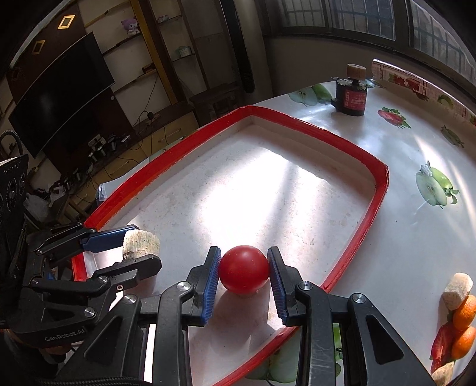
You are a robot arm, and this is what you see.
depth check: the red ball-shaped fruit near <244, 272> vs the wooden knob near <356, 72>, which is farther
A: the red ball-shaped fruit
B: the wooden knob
B
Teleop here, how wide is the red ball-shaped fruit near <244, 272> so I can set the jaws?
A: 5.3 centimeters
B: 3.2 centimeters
B
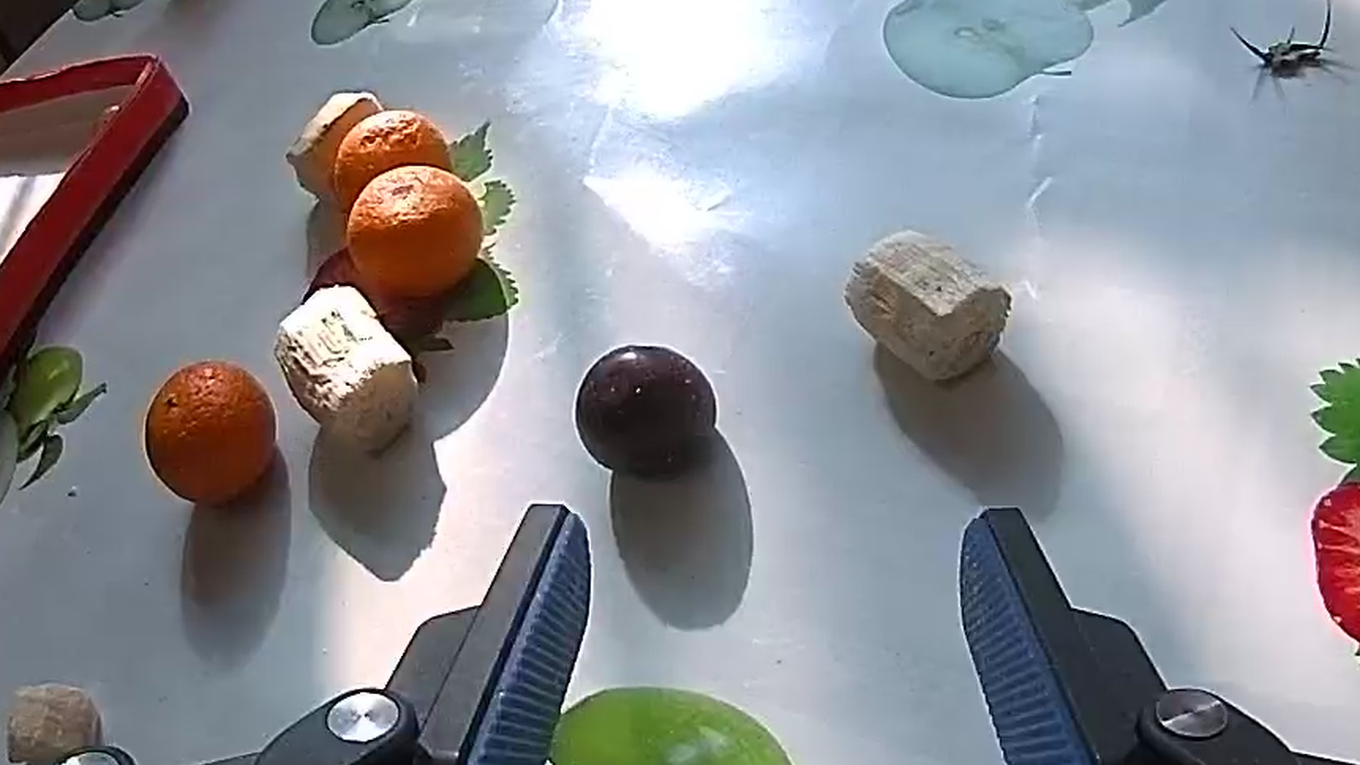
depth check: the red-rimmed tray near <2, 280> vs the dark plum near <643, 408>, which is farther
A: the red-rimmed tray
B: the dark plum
A
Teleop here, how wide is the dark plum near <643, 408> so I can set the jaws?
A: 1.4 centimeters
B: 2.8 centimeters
B
